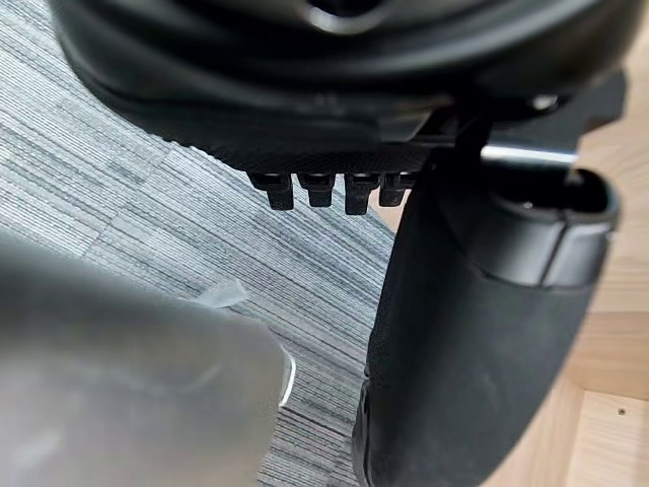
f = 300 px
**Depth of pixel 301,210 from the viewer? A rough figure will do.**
about 0.53 m

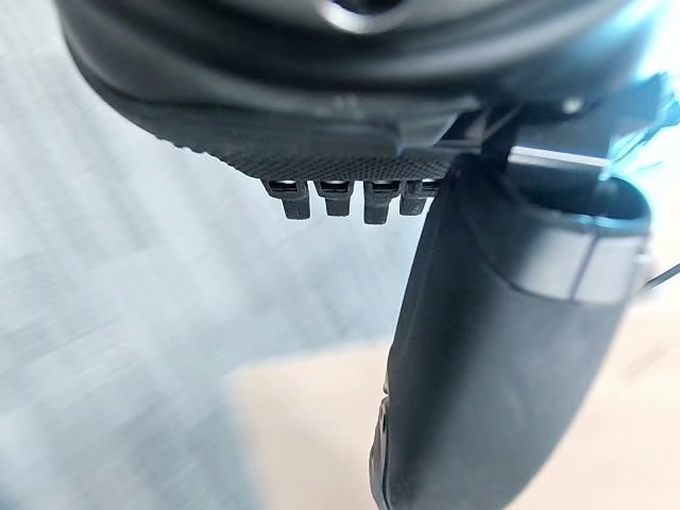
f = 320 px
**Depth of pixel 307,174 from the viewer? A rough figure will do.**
about 0.08 m

